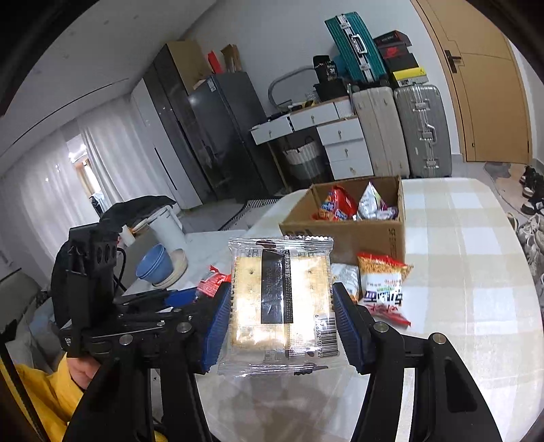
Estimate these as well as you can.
farther item, the blue bowl vs pixel (197, 187):
pixel (197, 187)
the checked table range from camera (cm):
not in view
pixel (161, 99) vs pixel (343, 312) nearer:
pixel (343, 312)
